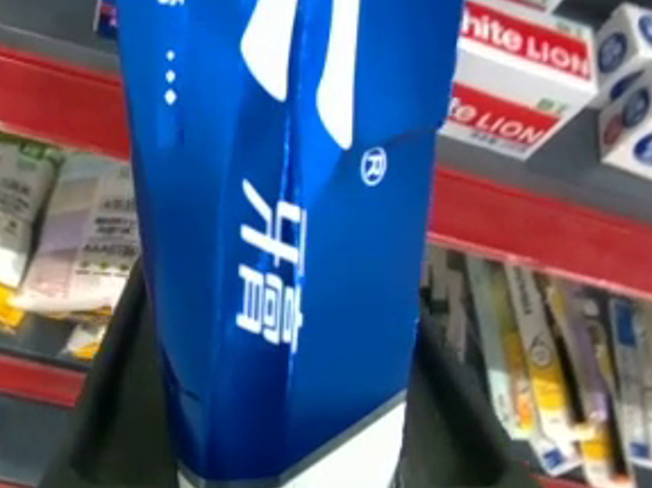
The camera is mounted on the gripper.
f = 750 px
Question: how much farther is the spot at (112,194) compared to the spot at (535,171)
(in centimeters)
Answer: 29.2

Question: What's the z-distance of the spot at (571,461) from the camera, in centimeters?
Answer: 82.0

Question: So how far away from us is the spot at (1,85) in this picture, in centimeters?
Answer: 32.9

